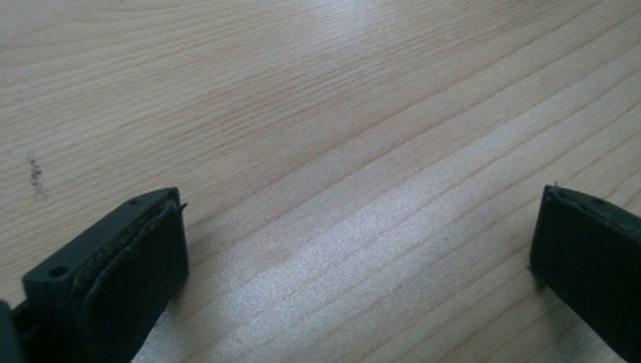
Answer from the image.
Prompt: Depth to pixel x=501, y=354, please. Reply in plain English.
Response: Along the camera's viewing axis, pixel x=501, y=354 is 9.0 cm out.

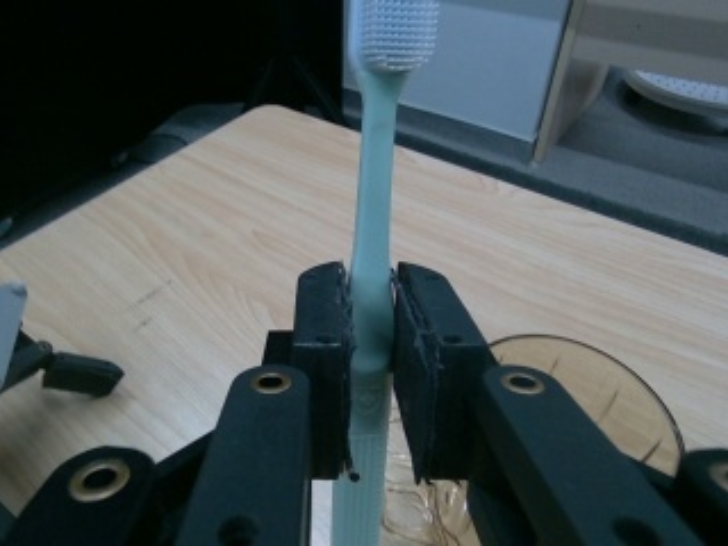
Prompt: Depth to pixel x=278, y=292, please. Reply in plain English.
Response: Along the camera's viewing axis, pixel x=278, y=292 is 36.0 cm out.

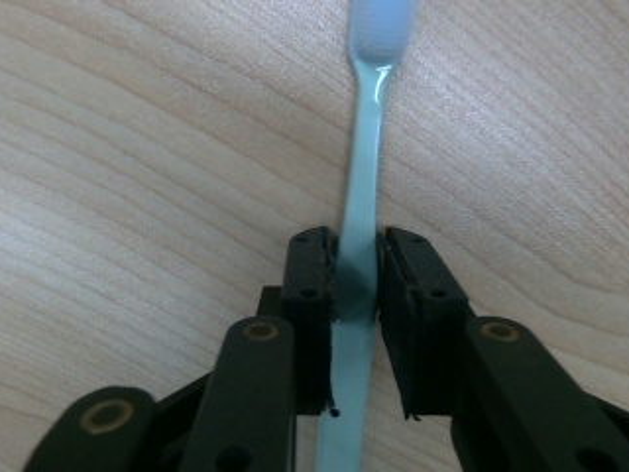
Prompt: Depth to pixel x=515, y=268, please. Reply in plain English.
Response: Along the camera's viewing axis, pixel x=515, y=268 is 10.7 cm out.

